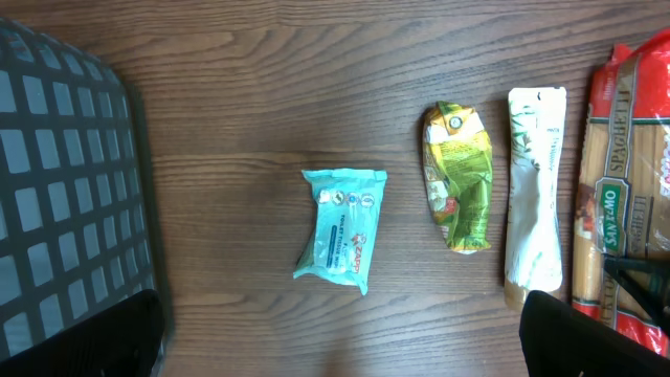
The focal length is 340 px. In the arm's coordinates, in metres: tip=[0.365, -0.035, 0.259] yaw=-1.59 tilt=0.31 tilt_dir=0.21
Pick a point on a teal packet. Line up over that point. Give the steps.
Teal packet: at (348, 189)
Spot straight below the gripper: (352, 185)
Error right in the image ≈ -0.005 m
Error up in the image ≈ -0.004 m
Image right, in the arm's axes = (cos(yaw), sin(yaw)) = (cos(-1.59), sin(-1.59)) = (-0.019, -1.000)
Image up, in the arm's axes = (-sin(yaw), cos(yaw)) = (1.000, -0.019)
Move = error right × image right + error up × image up = -0.005 × (-0.019, -1.000) + (-0.004) × (1.000, -0.019) = (-0.004, 0.005) m
Goal = tip + move = (0.365, -0.035) + (-0.004, 0.005) = (0.361, -0.030) m
Distance to move = √((-0.004)² + 0.005²) = 0.006 m
Lined up before the move (within 0.02 m)? 0.006 < 0.02, so yes
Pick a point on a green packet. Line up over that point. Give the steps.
Green packet: at (456, 142)
Spot straight below the gripper: (352, 185)
Error right in the image ≈ 0.090 m
Error up in the image ≈ 0.044 m
Image right, in the arm's axes = (cos(yaw), sin(yaw)) = (cos(-1.59), sin(-1.59)) = (-0.019, -1.000)
Image up, in the arm's axes = (-sin(yaw), cos(yaw)) = (1.000, -0.019)
Move = error right × image right + error up × image up = 0.090 × (-0.019, -1.000) + 0.044 × (1.000, -0.019) = (0.042, -0.091) m
Goal = tip + move = (0.365, -0.035) + (0.042, -0.091) = (0.407, -0.126) m
Distance to move = √(0.042² + (-0.091)²) = 0.100 m
Lined up before the move (within 0.02 m)? 0.100 ≥ 0.02, so no
